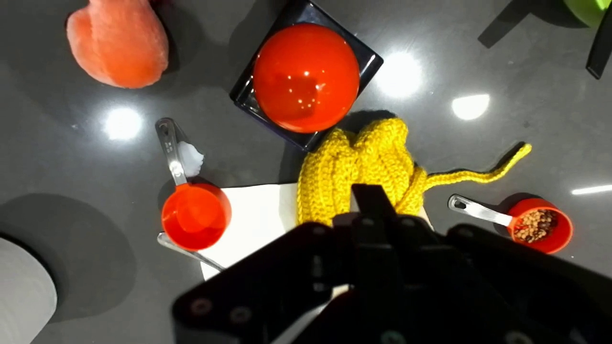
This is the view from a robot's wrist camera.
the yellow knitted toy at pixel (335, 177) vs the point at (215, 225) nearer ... the yellow knitted toy at pixel (335, 177)
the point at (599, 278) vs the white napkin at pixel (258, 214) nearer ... the point at (599, 278)
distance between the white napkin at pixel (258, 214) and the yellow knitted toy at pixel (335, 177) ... 14 centimeters
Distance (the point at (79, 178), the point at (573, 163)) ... 59 centimeters
